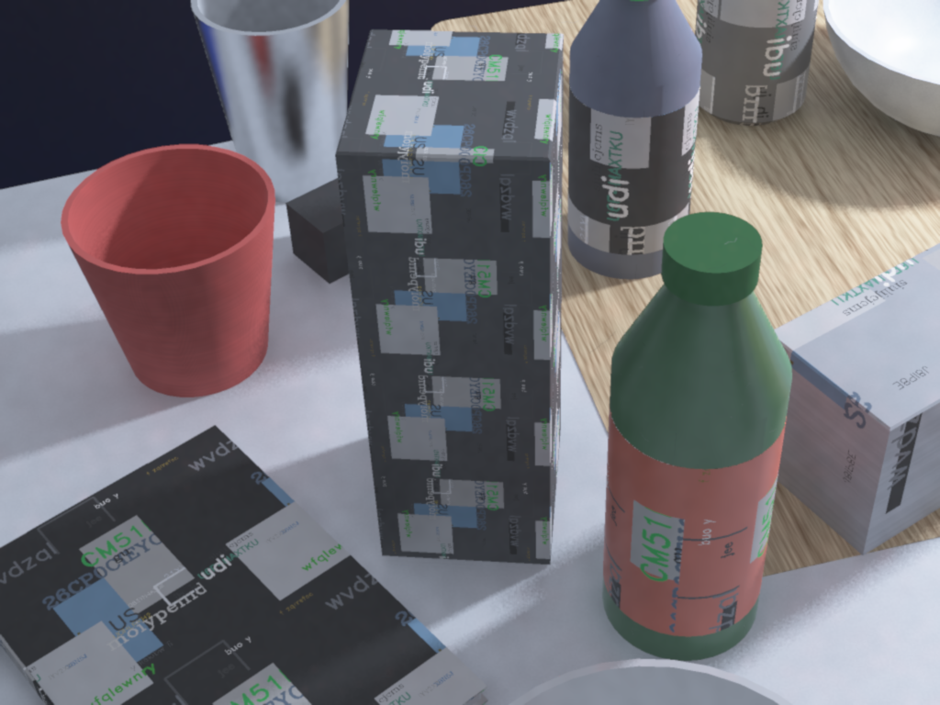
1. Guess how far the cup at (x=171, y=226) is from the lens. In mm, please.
683
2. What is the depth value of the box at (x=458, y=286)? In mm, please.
495
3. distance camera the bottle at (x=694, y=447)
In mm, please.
476
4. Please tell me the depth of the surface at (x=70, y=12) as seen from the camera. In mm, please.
1092
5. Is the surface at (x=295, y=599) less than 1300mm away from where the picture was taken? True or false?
True.
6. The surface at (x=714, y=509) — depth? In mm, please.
496
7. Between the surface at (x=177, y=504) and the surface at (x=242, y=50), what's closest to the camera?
surface at (x=177, y=504)
